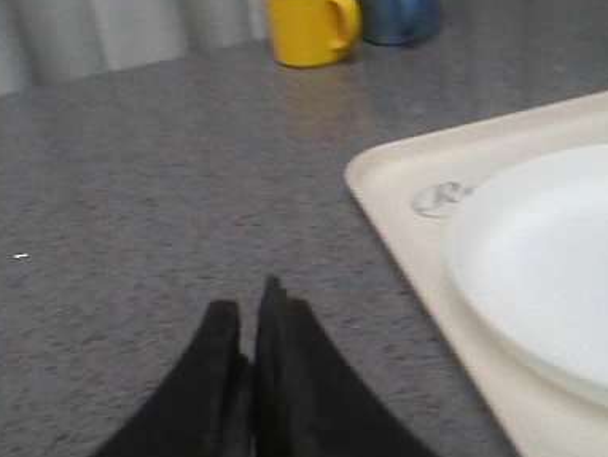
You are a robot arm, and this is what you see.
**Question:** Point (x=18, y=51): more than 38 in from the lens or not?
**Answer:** No

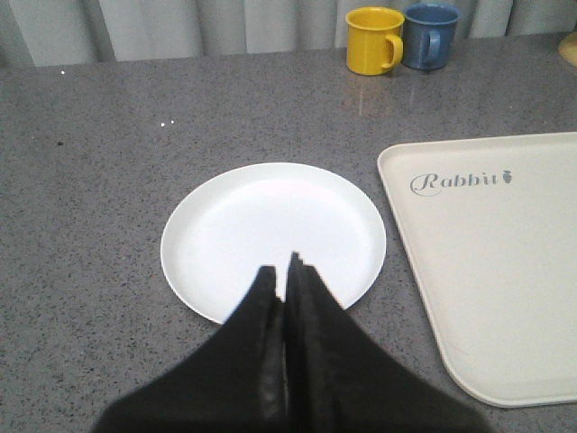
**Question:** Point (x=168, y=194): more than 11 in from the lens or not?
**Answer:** Yes

